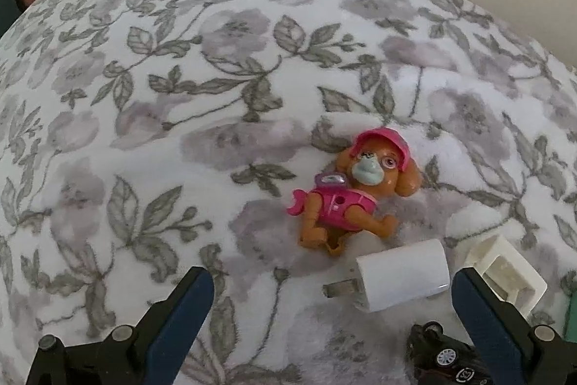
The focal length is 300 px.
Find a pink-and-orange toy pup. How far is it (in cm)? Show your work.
Pixel: (376, 169)
Edge pixels: (303, 246), (410, 154)
Apparent size = √((410 − 303)² + (246 − 154)²) = 141 px
True size ≈ 7.6 cm
Distance from the camera = focal length × true size / apparent size = 300 × 7.6 / 141 = 16.2 cm
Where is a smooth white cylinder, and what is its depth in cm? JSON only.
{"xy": [406, 273], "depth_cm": 12.9}
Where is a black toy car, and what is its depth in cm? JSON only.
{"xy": [433, 352], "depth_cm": 12.7}
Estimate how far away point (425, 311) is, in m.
0.161
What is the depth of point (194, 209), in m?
0.169
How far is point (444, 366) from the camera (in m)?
0.123
